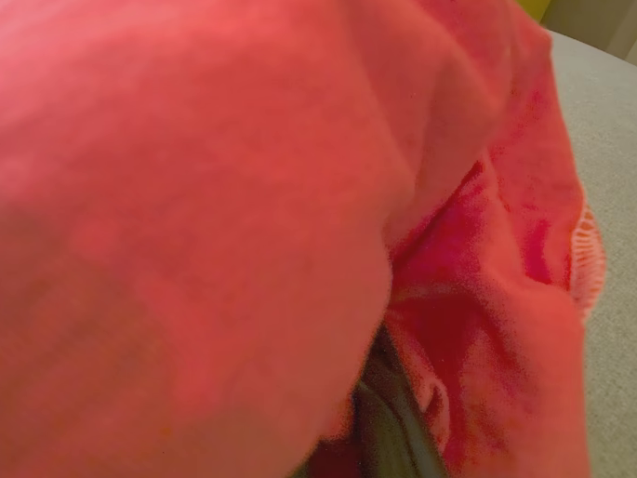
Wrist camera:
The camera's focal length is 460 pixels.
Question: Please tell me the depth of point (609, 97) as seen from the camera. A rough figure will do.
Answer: 47cm

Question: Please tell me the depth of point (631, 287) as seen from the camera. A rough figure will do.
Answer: 24cm

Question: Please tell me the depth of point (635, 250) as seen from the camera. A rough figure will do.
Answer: 27cm

